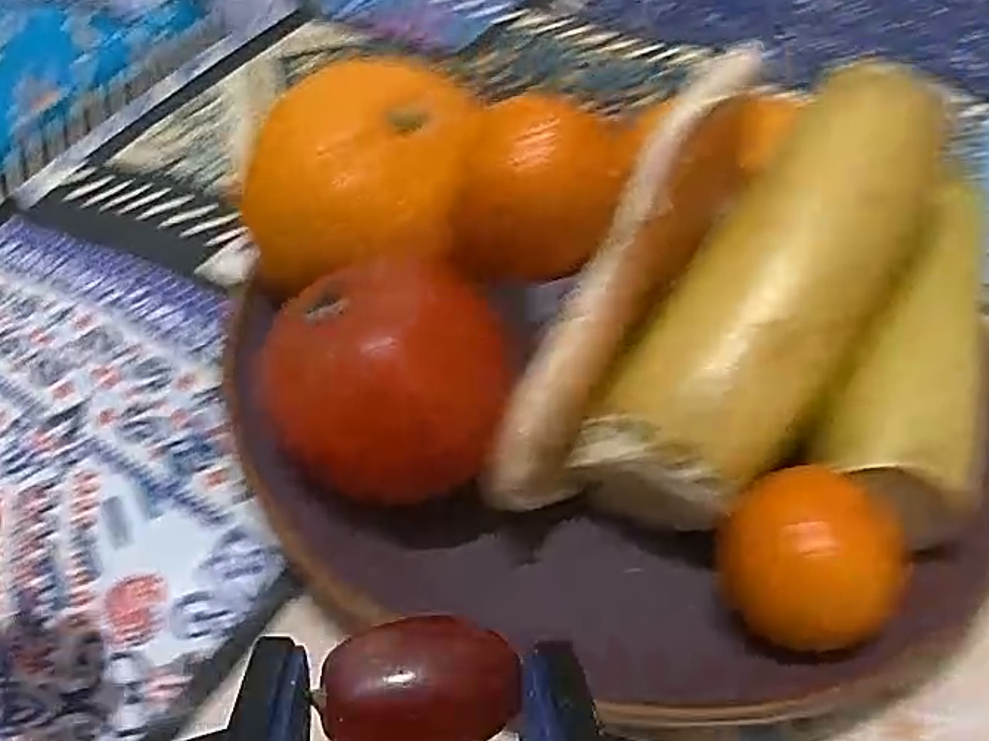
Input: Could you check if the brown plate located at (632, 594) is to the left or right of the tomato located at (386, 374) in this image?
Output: right
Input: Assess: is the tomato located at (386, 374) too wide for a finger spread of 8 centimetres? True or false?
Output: false
